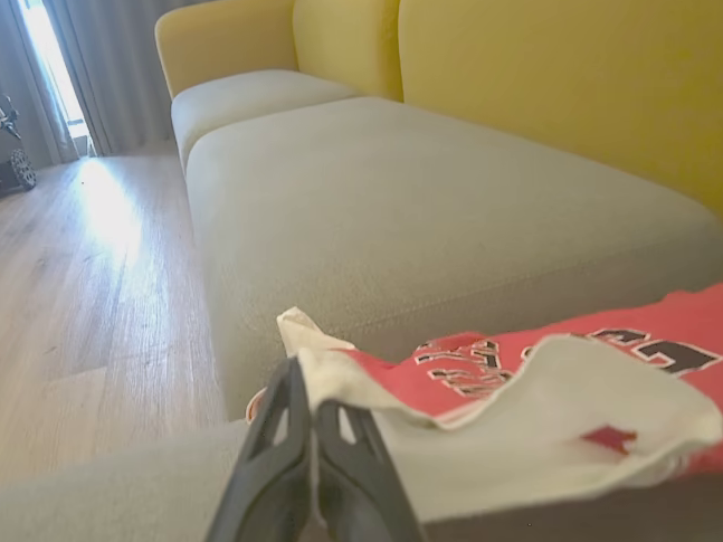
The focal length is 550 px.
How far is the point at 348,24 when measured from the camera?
71.10 inches

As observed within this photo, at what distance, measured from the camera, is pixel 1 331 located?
4.323ft

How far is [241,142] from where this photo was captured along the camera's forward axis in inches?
45.47

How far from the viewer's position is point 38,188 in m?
2.72

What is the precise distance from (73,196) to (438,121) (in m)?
2.03

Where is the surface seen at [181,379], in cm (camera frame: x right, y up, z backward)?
(-35.7, -21.4, -104.3)

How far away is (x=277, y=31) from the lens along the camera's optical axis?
8.243 ft

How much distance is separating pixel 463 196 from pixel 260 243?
0.25 meters

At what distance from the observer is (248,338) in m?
0.53

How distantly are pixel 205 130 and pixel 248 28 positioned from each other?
45.19 inches

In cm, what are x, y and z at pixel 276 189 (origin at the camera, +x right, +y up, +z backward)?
(-12.7, 12.0, -81.8)

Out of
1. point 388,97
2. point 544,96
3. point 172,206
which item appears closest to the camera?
point 544,96

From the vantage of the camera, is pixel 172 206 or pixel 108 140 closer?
pixel 172 206

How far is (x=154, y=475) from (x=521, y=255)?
40.0 centimetres

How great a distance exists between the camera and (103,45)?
309.9cm

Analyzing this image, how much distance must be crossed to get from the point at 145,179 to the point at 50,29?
4.197ft

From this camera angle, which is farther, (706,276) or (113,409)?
(113,409)

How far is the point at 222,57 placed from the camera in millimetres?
2551

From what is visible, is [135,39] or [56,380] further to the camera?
[135,39]

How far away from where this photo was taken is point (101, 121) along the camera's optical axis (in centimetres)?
321.3

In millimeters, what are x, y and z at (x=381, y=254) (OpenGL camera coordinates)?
(20, 16, -575)

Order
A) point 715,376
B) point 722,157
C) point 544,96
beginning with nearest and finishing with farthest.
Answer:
point 715,376, point 722,157, point 544,96

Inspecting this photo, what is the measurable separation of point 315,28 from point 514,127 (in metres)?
1.39
